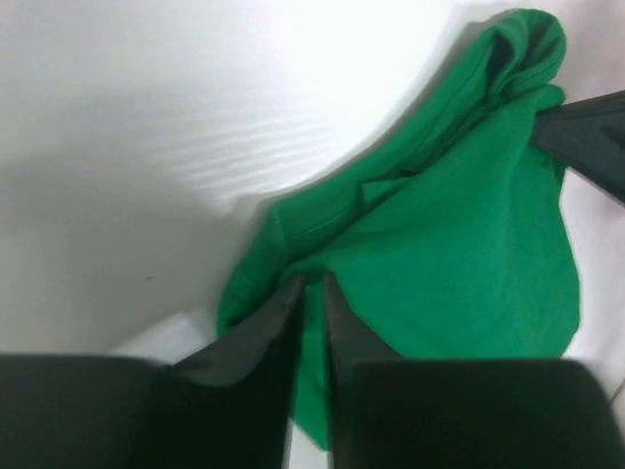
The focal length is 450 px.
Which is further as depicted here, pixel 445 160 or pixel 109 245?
pixel 445 160

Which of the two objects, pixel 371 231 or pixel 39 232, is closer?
pixel 39 232

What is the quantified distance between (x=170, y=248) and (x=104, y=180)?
0.028 meters

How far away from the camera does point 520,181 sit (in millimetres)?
220

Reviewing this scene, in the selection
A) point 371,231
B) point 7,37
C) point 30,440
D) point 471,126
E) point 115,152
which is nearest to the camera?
point 30,440

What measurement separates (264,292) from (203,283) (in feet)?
0.069

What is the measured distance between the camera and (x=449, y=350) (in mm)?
196

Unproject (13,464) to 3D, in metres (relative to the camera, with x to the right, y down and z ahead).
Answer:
(-0.020, 0.015, 0.030)

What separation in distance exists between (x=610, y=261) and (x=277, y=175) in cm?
45.0

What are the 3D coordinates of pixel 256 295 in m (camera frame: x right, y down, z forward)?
(-0.019, 0.021, 0.152)

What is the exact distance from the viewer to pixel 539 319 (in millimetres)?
251

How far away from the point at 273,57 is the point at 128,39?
43 millimetres

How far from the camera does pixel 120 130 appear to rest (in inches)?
4.55

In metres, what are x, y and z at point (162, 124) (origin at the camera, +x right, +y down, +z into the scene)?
(-0.040, -0.030, 0.122)

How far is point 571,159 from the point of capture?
8.42 inches

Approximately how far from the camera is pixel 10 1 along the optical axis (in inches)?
3.73

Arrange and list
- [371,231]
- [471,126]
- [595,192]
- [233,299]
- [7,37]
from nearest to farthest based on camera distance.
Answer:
[7,37] < [233,299] < [371,231] < [471,126] < [595,192]

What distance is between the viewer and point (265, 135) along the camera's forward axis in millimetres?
144

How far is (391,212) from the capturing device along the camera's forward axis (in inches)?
6.78

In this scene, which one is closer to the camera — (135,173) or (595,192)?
(135,173)

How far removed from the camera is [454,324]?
0.633 ft

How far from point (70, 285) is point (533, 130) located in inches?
8.04

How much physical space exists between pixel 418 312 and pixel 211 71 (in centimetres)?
11.9
